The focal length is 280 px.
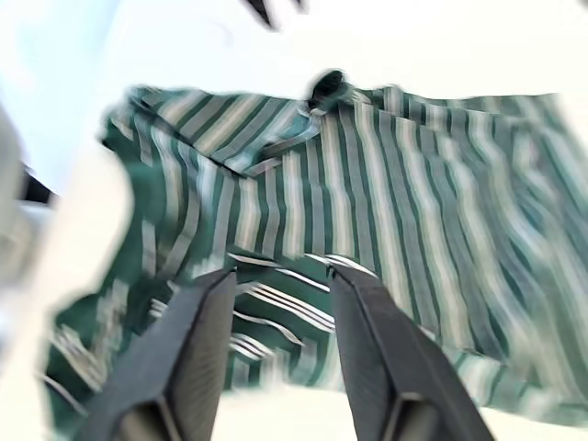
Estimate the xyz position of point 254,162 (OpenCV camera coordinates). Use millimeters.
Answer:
(-34, -69, 250)

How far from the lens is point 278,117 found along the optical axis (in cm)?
27.1

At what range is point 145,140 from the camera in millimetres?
252

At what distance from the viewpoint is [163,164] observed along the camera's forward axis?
239mm

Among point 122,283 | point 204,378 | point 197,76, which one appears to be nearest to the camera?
point 204,378

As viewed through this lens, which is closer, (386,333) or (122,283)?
(386,333)

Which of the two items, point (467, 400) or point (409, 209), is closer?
point (467, 400)

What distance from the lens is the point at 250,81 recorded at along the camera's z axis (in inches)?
11.54

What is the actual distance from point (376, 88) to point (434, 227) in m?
0.160

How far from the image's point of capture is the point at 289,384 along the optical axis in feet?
0.622

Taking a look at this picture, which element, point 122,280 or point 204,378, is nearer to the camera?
point 204,378

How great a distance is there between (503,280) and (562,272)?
0.149 ft

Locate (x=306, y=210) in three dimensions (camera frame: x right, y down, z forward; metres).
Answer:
(0.012, -0.023, 0.231)

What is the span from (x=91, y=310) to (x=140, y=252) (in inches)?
1.98

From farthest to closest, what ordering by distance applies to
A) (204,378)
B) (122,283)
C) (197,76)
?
(197,76) → (122,283) → (204,378)

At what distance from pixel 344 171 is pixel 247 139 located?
9.5 cm

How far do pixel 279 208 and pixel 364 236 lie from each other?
73 millimetres

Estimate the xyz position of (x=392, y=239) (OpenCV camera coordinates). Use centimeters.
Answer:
(8.1, 0.0, 22.5)

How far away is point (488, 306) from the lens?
20.8 centimetres

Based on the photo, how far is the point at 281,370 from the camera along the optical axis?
186 millimetres

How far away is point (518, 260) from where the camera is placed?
22.1cm

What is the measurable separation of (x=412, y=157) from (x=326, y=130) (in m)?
0.084

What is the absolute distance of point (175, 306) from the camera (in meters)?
0.073
